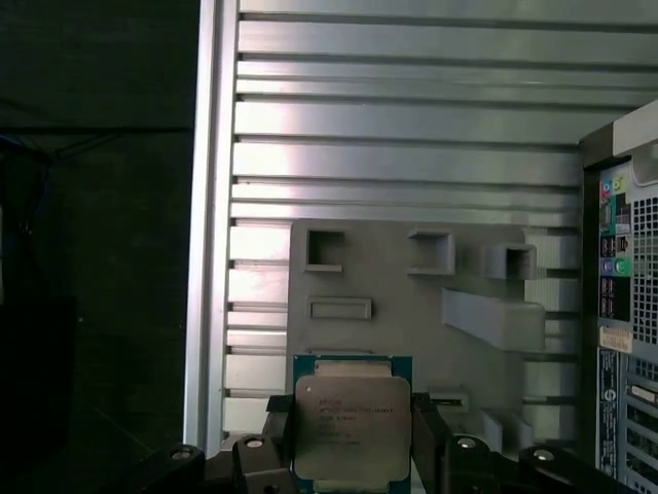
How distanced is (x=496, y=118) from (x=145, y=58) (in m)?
1.239

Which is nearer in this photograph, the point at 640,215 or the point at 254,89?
the point at 640,215

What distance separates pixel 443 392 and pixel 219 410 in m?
0.204

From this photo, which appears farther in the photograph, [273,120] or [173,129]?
[173,129]

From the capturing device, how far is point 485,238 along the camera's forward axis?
1.240 feet

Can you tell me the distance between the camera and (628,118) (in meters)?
0.313

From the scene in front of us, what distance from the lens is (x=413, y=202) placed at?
38.6 cm

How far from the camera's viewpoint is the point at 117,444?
3.970 ft

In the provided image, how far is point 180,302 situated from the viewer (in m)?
1.222

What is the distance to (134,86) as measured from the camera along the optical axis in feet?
4.139

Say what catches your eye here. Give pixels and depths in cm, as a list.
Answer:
- cpu [352,417]: 14.9 cm

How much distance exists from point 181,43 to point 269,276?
118.5 centimetres

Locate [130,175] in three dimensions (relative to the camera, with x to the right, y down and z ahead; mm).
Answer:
(-604, -232, 1245)

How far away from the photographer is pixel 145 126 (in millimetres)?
1254

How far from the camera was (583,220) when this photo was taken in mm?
367

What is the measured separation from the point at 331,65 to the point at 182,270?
975mm

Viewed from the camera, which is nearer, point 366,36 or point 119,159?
point 366,36

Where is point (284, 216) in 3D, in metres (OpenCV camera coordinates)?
(-0.040, -0.033, 0.386)
